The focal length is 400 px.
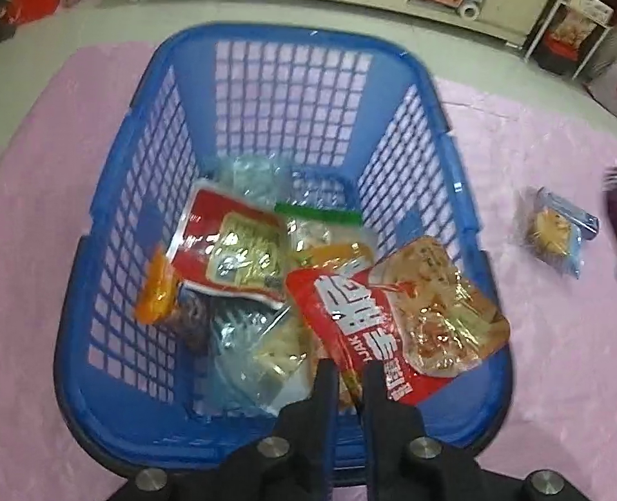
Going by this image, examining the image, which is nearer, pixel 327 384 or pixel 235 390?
pixel 327 384

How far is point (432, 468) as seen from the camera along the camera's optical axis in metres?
0.07

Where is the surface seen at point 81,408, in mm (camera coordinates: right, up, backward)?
(-80, -53, -112)

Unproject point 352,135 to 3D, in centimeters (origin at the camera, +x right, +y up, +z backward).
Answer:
(3.4, 9.1, -30.1)

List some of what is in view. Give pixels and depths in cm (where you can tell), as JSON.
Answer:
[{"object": "pink tablecloth", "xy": [570, 402], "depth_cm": 26.3}, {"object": "blue slatted basket", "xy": [280, 35], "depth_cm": 23.1}, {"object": "clear-wrapped cookie pack", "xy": [557, 231]}]

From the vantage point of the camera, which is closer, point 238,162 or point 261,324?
point 261,324

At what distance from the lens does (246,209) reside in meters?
0.26

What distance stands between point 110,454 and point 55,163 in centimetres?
31.1

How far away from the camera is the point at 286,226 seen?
25.1 centimetres

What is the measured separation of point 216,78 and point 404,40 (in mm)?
1301

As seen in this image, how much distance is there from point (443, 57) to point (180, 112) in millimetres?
1337

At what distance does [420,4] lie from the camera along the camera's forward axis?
1314mm

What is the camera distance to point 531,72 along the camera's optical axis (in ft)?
4.47

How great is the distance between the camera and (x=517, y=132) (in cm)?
42.9

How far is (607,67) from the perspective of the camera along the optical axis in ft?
4.16

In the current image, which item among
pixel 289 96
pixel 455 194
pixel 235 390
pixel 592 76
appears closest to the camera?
pixel 455 194

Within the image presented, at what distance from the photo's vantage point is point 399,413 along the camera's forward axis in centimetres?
8.9

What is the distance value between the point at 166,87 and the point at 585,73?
1954 millimetres
